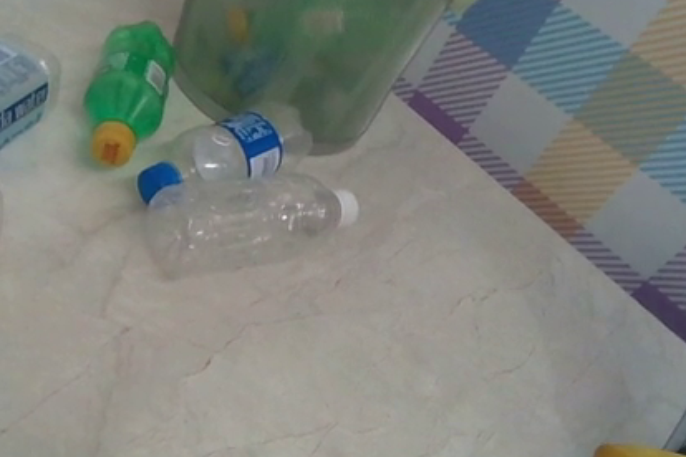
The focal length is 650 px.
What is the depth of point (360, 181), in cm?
61.0
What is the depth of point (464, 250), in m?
0.591
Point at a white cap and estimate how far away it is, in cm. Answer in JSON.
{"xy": [348, 202], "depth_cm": 49.9}
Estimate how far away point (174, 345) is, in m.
0.403
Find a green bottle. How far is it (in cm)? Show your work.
Pixel: (126, 91)
Endpoints: (91, 84), (165, 102)
Size in the image = √((165 - 91)² + (102 - 84)²) = 76 px
Physical size ≈ 5.6 cm
Distance from the camera = focal length · physical size / size in the image = 650 · 5.6 / 76 = 47.9 cm
